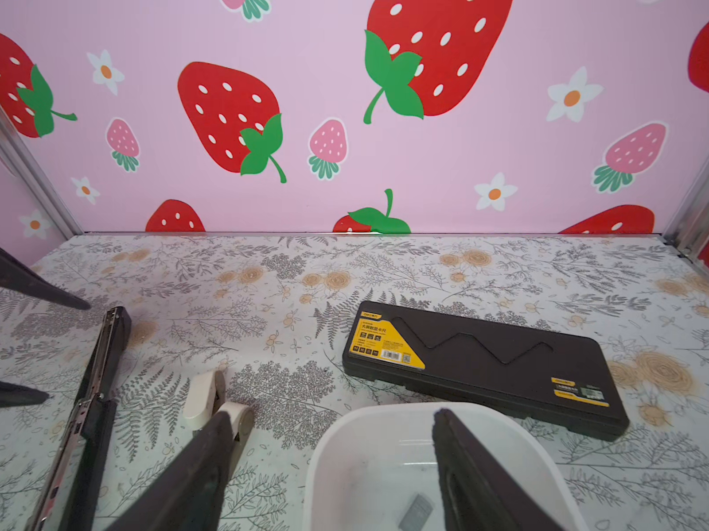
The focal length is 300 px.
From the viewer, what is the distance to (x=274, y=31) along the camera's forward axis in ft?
1.36

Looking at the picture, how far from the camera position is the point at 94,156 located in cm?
56.4

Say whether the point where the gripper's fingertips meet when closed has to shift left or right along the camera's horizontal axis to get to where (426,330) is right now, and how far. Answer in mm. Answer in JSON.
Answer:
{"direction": "right", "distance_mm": 88}

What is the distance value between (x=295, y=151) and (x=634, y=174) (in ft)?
1.71

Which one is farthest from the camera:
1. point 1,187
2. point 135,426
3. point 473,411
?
point 1,187

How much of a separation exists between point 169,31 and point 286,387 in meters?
0.52

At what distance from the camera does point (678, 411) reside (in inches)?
11.44

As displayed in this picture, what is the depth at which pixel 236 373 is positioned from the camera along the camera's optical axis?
1.132 feet

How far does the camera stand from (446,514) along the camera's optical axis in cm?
8.8

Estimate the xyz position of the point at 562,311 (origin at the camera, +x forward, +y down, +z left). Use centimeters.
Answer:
(38.4, 5.2, -25.1)

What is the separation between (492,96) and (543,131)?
3.58 inches

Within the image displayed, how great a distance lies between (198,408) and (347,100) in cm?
43.2

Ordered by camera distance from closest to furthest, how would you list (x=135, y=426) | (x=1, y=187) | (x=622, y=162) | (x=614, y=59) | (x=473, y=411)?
1. (x=473, y=411)
2. (x=135, y=426)
3. (x=614, y=59)
4. (x=622, y=162)
5. (x=1, y=187)

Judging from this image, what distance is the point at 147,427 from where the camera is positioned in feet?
0.99

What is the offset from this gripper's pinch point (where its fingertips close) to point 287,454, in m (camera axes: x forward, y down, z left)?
(0.181, 0.116, 0.055)

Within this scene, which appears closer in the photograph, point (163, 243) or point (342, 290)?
point (342, 290)

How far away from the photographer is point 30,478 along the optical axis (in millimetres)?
270

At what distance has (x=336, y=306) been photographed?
41.5 centimetres

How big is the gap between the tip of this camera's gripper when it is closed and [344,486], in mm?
191

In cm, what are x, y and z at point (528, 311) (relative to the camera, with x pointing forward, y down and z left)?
(38.7, 5.3, -21.3)

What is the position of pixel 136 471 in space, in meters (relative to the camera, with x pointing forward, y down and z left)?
(0.271, 0.183, 0.207)

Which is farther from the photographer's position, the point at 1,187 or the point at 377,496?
the point at 1,187

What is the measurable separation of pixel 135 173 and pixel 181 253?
198 millimetres

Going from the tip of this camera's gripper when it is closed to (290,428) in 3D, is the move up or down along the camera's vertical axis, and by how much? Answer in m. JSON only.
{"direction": "down", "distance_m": 0.103}

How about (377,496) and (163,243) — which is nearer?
(377,496)

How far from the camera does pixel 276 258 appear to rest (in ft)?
1.67

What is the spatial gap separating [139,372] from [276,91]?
1.390 ft
